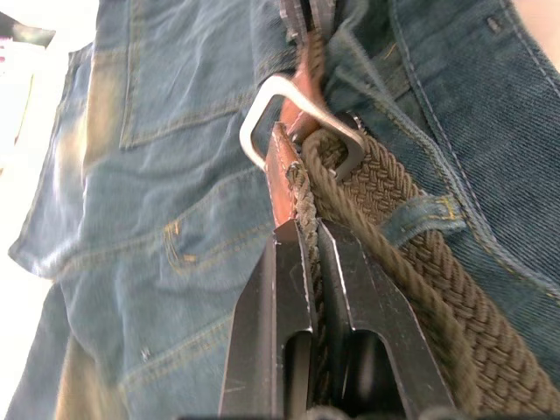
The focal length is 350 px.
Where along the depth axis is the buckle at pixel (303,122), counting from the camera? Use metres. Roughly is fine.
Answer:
0.11 meters
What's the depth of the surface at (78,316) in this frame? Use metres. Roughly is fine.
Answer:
0.24 meters
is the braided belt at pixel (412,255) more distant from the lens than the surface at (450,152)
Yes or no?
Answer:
no
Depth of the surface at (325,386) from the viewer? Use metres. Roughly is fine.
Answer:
0.07 meters
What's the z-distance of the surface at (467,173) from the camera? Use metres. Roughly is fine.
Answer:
0.12 meters
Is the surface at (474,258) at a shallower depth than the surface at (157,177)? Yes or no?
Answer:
yes
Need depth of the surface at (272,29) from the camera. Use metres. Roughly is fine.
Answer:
0.19 meters
